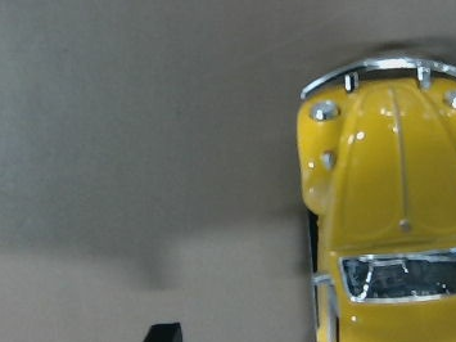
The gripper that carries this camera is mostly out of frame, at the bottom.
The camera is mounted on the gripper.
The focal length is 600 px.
Distance, please: fingertips to the yellow beetle car.
(a) 22.4 centimeters
(b) 5.6 centimeters
(c) 2.8 centimeters
(d) 11.2 centimeters
-> b
